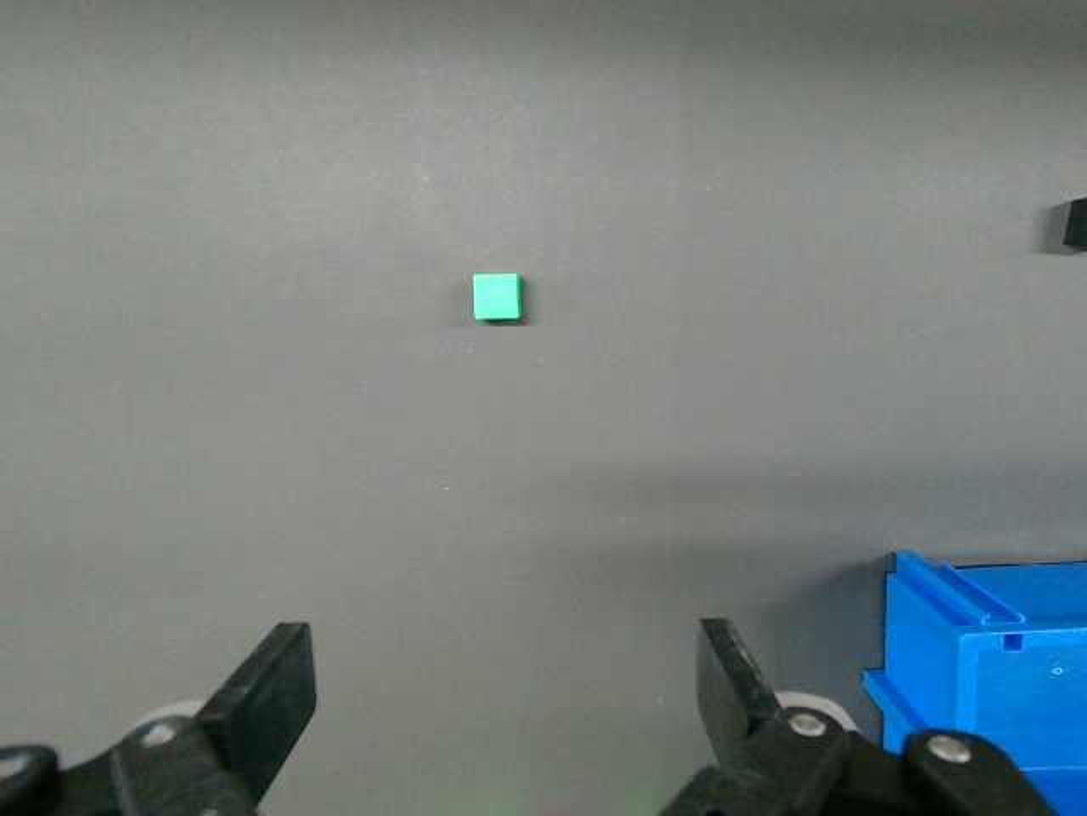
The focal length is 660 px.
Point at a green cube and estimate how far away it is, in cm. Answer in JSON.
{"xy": [496, 289], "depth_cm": 54.0}
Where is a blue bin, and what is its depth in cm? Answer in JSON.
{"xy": [987, 641], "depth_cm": 46.5}
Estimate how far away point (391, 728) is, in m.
0.642
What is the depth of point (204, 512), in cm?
61.0
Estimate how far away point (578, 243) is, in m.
0.562
